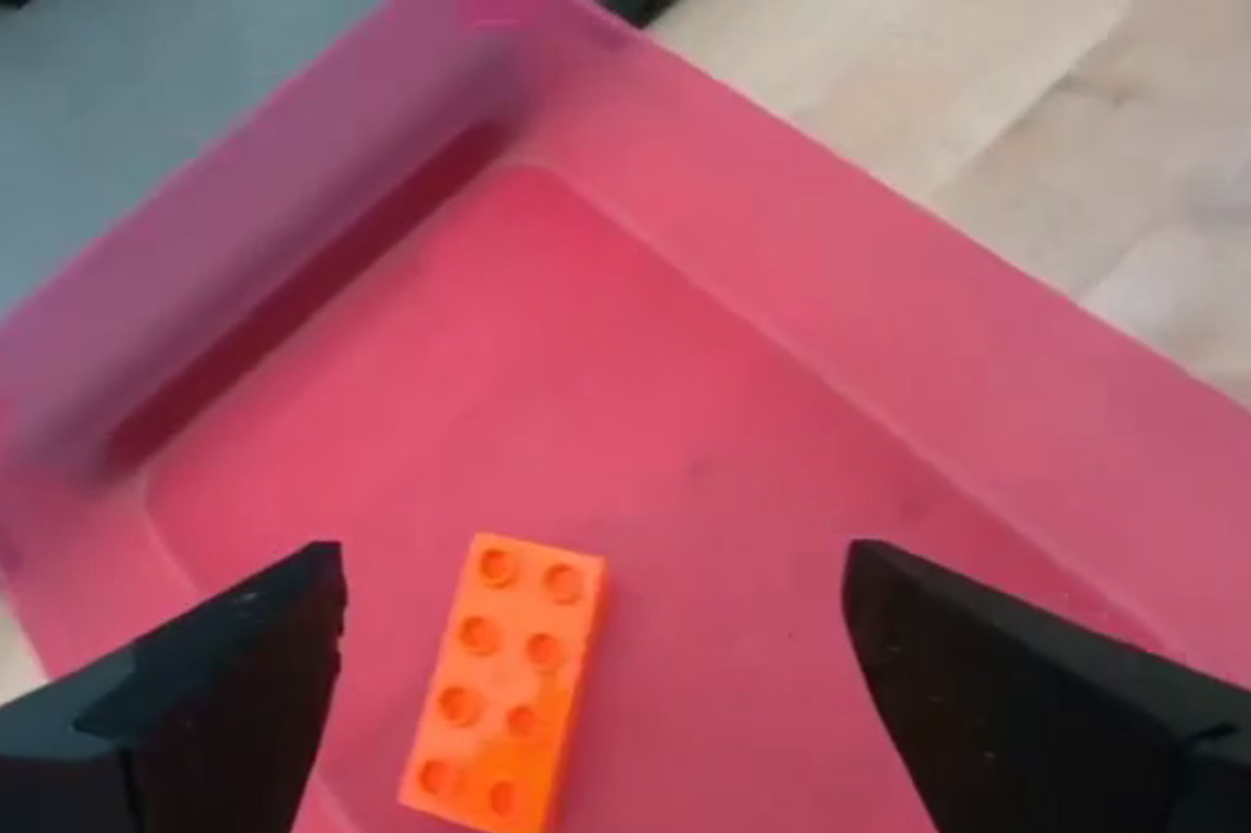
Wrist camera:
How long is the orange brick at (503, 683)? 2.5 in
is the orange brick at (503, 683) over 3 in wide No
